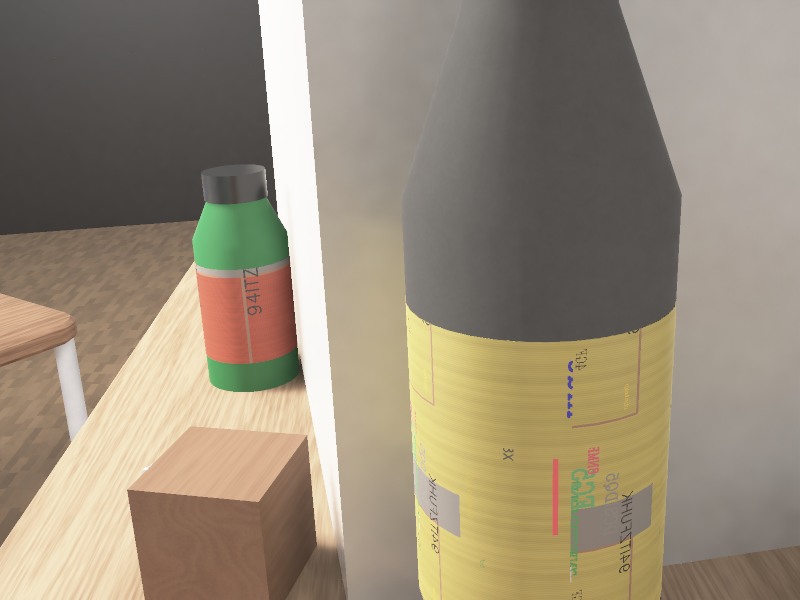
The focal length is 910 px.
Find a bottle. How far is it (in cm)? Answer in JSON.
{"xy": [244, 283], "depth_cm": 42.7}
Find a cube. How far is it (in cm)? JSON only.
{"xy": [224, 516], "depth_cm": 27.0}
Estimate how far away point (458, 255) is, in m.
0.180
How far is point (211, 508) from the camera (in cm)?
27.1
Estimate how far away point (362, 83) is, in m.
0.233
